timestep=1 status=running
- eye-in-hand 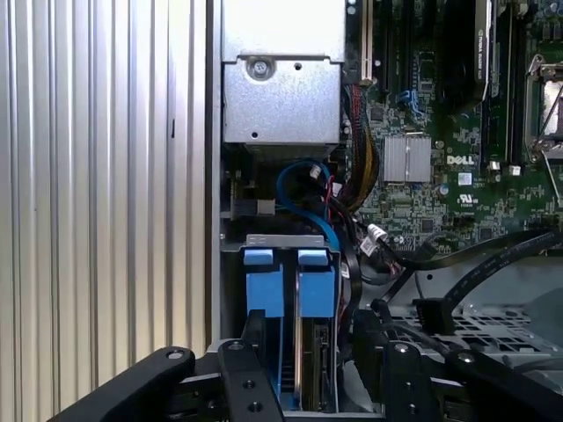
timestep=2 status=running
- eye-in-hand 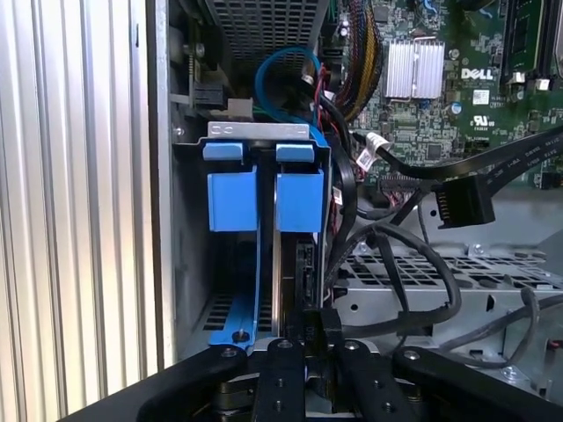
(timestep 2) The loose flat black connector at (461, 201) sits 9.8 centimeters from the camera.
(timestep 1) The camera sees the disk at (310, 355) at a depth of 20.5 centimeters.
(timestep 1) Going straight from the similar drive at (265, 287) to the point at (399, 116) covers 22.2 centimeters.
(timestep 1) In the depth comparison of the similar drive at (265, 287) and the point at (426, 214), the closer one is the similar drive at (265, 287).
